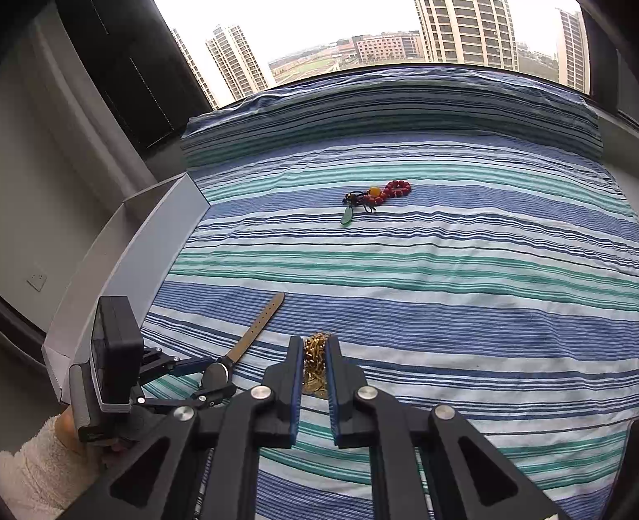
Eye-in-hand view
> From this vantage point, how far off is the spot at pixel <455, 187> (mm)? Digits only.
325
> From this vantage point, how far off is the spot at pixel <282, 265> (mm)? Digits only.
329
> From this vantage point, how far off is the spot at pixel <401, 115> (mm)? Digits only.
457
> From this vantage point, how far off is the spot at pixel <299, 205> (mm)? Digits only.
396
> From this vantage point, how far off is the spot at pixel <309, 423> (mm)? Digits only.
195
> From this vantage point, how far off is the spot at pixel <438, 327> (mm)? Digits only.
216
